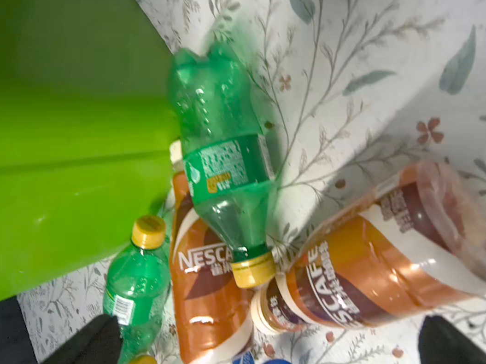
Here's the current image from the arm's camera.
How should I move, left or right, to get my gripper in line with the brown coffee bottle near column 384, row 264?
Right.
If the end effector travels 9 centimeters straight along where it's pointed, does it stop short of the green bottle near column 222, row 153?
Yes.
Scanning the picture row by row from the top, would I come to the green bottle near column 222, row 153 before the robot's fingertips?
Yes.
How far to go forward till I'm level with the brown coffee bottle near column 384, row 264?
3.5 centimeters.
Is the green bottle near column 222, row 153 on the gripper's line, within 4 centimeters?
Yes.
